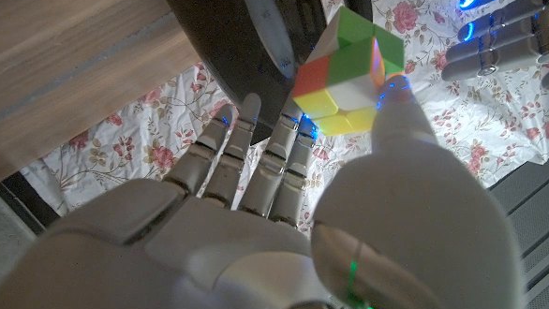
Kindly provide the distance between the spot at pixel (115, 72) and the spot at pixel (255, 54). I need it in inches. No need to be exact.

11

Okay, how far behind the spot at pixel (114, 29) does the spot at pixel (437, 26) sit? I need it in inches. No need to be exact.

15

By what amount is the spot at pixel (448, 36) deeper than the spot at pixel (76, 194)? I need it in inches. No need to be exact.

5

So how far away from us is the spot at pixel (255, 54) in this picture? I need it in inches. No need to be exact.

8

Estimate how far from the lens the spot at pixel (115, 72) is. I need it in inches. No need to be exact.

13

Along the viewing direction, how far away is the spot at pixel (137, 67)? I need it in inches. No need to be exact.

14

